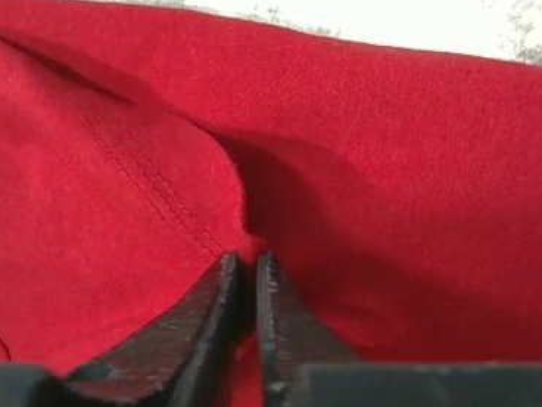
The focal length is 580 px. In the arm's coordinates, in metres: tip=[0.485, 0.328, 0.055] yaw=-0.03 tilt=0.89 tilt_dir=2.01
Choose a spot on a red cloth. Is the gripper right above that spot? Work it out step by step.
Red cloth: at (39, 165)
Where the gripper would land: (248, 267)
Offset right in the picture ~ -0.088 m
Offset up in the picture ~ 0.023 m
Picture right, in the arm's axes = (cos(yaw), sin(yaw)) = (cos(-0.03), sin(-0.03)) = (1.000, -0.030)
Picture up, in the arm's axes = (-sin(yaw), cos(yaw)) = (0.030, 1.000)
Move = offset right * picture right + offset up * picture up = -0.088 * (1.000, -0.030) + 0.023 * (0.030, 1.000) = (-0.087, 0.026) m
Target = tip + move = (0.485, 0.328) + (-0.087, 0.026) = (0.398, 0.354) m
Distance to move = sqrt((-0.087)**2 + 0.026**2) = 0.091 m
Lined up (within 0.02 m)? 0.091 >= 0.02, so no
